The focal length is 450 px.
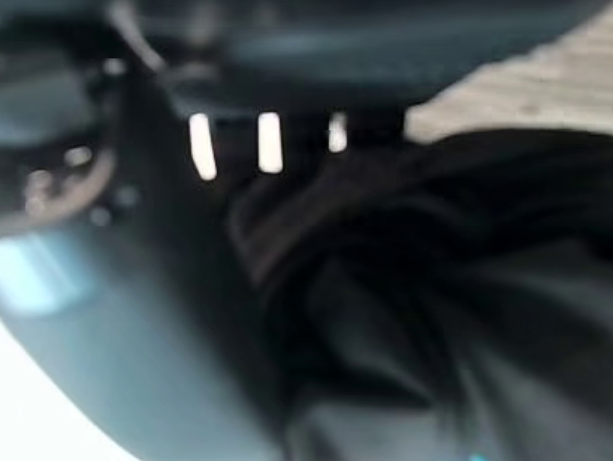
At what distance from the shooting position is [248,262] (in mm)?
96

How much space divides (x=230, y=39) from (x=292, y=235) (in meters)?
0.05

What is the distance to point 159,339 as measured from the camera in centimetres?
5.9

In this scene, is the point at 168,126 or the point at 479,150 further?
the point at 479,150

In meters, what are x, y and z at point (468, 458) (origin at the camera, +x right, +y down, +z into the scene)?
(0.030, 0.042, 0.085)

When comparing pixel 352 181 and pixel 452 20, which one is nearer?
pixel 452 20

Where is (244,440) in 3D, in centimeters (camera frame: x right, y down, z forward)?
(-1.0, 3.3, 7.3)

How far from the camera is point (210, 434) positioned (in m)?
0.07

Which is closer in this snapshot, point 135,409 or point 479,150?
point 135,409

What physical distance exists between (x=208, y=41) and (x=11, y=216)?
1.17 inches

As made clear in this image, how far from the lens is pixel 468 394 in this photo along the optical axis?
0.09 meters

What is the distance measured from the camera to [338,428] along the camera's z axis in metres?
0.08

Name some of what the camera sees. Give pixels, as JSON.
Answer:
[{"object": "black garment", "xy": [538, 352]}]

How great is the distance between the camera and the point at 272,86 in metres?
0.07

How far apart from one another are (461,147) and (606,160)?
3.2 centimetres

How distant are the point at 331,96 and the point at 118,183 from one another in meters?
0.04

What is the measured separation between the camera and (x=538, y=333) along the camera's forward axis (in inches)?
3.37

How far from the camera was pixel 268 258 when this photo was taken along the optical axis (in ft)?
0.30
